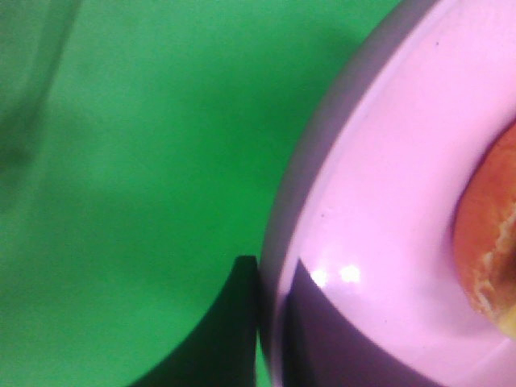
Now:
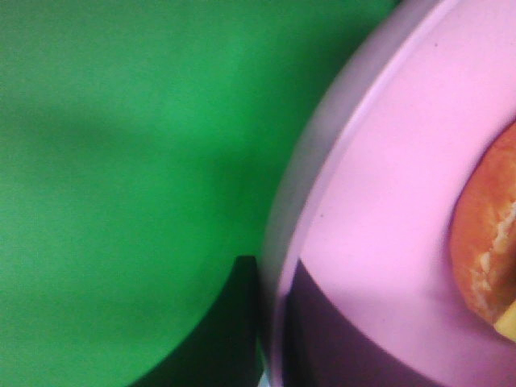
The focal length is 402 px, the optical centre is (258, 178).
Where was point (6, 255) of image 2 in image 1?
hidden
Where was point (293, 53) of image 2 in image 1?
out of view
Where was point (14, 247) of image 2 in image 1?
hidden
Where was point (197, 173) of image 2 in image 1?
hidden
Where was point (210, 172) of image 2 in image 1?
hidden
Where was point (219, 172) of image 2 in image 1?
hidden
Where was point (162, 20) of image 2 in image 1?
out of view
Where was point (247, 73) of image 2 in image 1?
out of view
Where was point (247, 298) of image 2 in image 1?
on the gripper
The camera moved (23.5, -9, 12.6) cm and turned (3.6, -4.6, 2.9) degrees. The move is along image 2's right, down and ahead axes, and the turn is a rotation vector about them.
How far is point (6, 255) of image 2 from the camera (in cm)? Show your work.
Match in image 1: hidden, so can't triangulate
Depth by eye ≈ 16.5 cm
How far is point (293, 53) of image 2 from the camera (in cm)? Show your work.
Match in image 1: out of view, so can't triangulate
Depth by eye ≈ 18.8 cm
